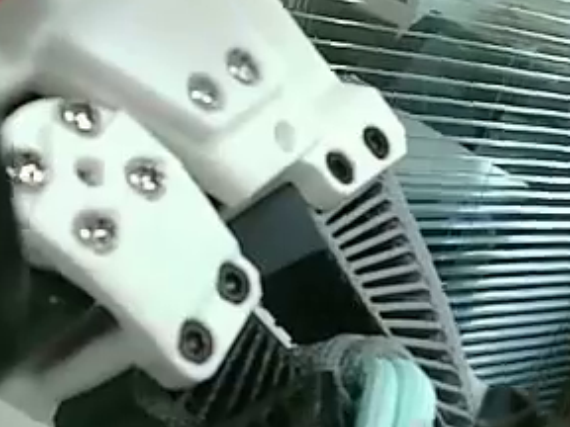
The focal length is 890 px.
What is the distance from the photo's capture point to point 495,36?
39.01 inches

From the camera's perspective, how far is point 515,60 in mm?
1021

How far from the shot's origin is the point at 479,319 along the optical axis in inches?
47.60

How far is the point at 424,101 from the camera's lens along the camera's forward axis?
991 mm

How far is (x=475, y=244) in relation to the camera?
3.733ft

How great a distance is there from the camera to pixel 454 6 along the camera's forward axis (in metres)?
0.945
